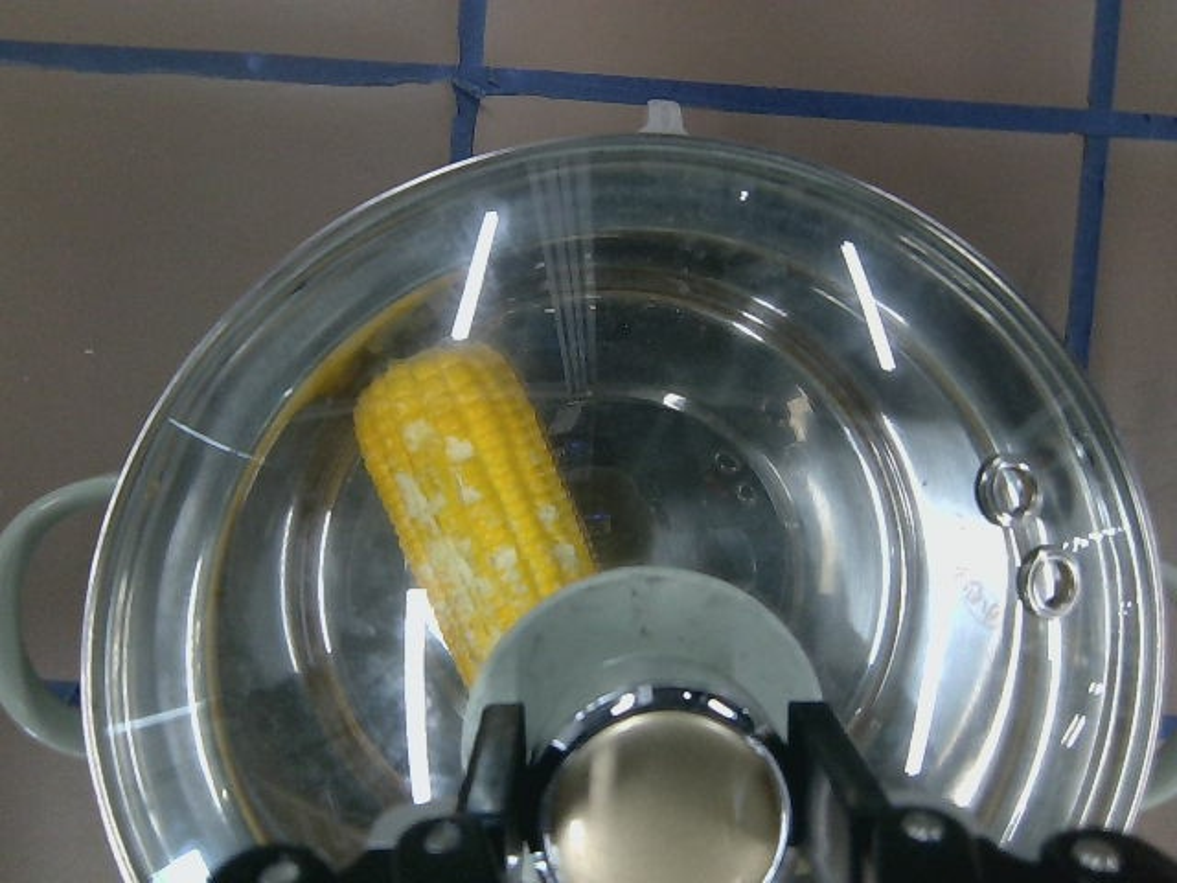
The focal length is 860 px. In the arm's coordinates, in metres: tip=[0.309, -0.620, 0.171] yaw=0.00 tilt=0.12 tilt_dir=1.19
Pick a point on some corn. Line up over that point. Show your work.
Corn: pixel (471, 492)
Spot straight below the gripper: (655, 749)
Error right in the image ≈ -0.040 m
Error up in the image ≈ 0.045 m
Image right, in the arm's axes = (cos(yaw), sin(yaw)) = (cos(0.00), sin(0.00)) = (1.000, 0.000)
Image up, in the arm's axes = (-sin(yaw), cos(yaw)) = (0.000, 1.000)
Move = error right × image right + error up × image up = -0.040 × (1.000, 0.000) + 0.045 × (0.000, 1.000) = (-0.040, 0.045) m
Goal = tip + move = (0.309, -0.620) + (-0.040, 0.045) = (0.269, -0.575) m
Length of the move = √((-0.040)² + 0.045²) = 0.060 m
Lined up already (within 0.02 m)? 0.060 ≥ 0.02, so no
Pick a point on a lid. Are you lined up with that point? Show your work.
Lid: pixel (799, 403)
Spot straight below the gripper: (655, 749)
Error right in the image ≈ 0.059 m
Error up in the image ≈ 0.068 m
Image right, in the arm's axes = (cos(yaw), sin(yaw)) = (cos(0.00), sin(0.00)) = (1.000, 0.000)
Image up, in the arm's axes = (-sin(yaw), cos(yaw)) = (0.000, 1.000)
Move = error right × image right + error up × image up = 0.059 × (1.000, 0.000) + 0.068 × (0.000, 1.000) = (0.059, 0.068) m
Goal = tip + move = (0.309, -0.620) + (0.059, 0.068) = (0.368, -0.552) m
Length of the move = √(0.059² + 0.068²) = 0.090 m
Lined up (within 0.02 m)? 0.090 ≥ 0.02, so no
